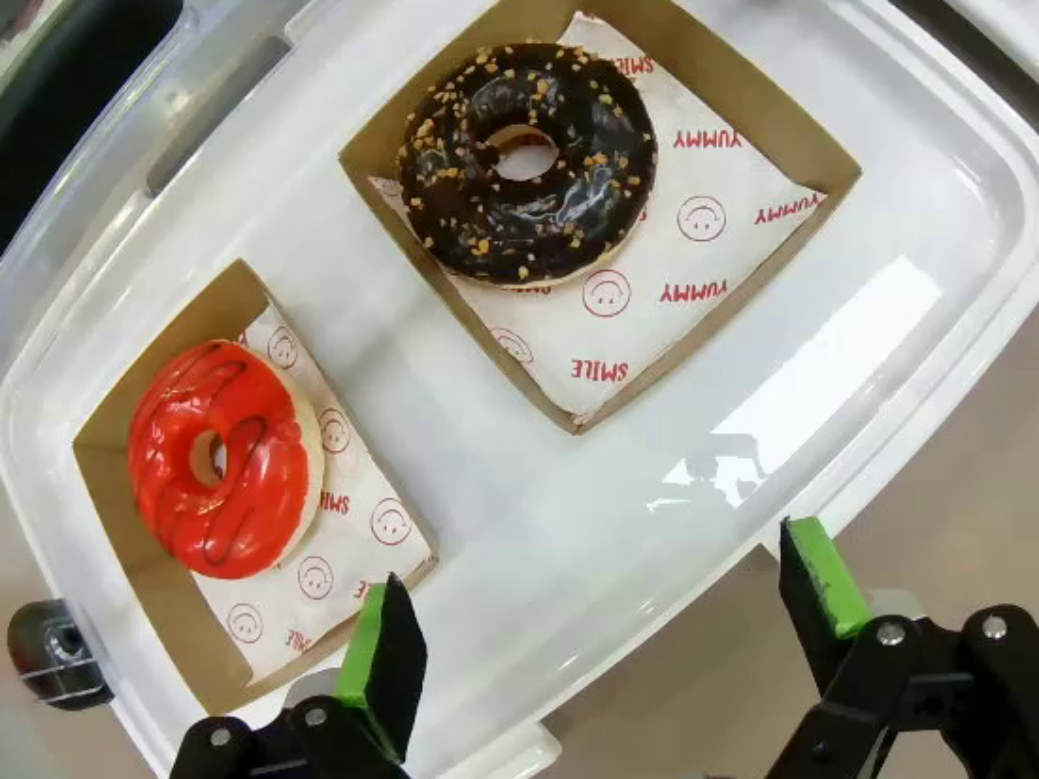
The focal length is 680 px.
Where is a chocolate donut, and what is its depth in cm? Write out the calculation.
Pixel: (502, 231)
Endpoints: (399, 180), (654, 148)
Span in the image = √((654 - 399)² + (180 - 148)²) = 257 px
Real span ≈ 8.9 cm
Depth = focal length × real span / span in the image = 680 × 8.9 / 257 = 23.5 cm
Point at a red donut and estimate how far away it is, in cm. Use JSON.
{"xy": [230, 527], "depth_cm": 23.1}
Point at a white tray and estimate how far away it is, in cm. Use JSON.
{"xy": [574, 538], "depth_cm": 23.3}
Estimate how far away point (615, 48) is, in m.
0.248
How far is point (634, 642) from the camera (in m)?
0.202
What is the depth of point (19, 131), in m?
0.069
